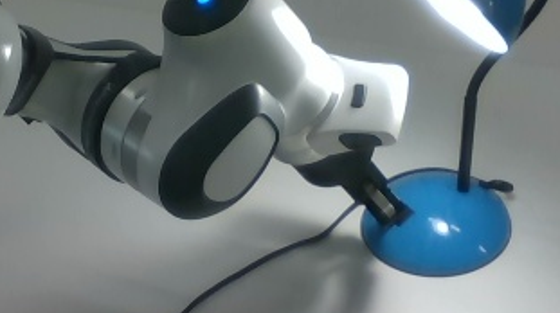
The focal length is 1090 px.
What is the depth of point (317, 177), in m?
0.90
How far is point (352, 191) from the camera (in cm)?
94.8
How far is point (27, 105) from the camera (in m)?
0.80
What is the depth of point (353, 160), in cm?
89.7
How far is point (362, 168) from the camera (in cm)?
90.8
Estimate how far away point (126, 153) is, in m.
0.79
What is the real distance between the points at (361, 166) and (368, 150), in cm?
1.5
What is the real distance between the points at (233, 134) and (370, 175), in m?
0.20
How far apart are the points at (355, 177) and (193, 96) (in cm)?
20.9
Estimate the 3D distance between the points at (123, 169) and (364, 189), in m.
0.23
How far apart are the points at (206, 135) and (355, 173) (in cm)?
19.4
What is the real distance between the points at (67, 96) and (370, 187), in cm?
27.5
